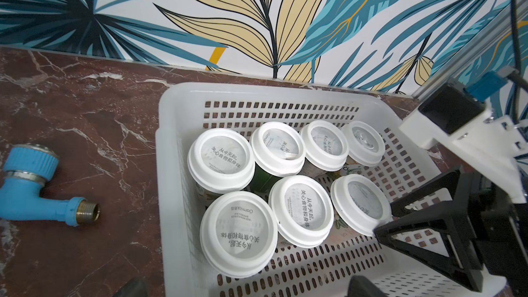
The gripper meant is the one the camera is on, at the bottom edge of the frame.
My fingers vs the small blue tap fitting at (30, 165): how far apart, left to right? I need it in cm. 21.6cm left
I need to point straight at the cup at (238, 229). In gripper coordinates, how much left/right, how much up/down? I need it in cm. 0.8cm left, 5.0cm down
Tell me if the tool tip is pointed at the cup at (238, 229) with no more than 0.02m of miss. no
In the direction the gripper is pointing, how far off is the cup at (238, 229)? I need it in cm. 8.7cm
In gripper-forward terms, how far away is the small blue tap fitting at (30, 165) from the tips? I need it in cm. 12.6cm
